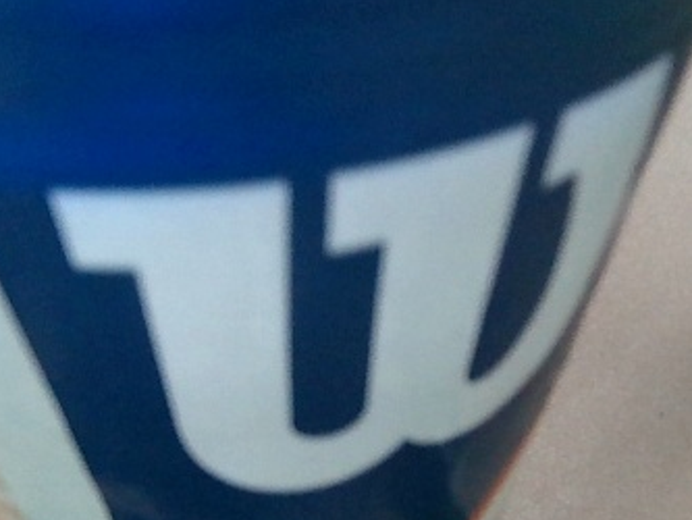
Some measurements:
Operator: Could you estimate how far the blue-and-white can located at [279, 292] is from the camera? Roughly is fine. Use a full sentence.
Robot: The blue-and-white can located at [279, 292] is at a depth of 60 millimetres.
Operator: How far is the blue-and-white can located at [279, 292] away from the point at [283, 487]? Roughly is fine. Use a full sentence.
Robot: The actual distance between the blue-and-white can located at [279, 292] and the point at [283, 487] is close to 22 millimetres.
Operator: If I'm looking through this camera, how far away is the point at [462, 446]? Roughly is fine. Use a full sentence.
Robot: In camera coordinates, the point at [462, 446] has a depth of 80 millimetres.
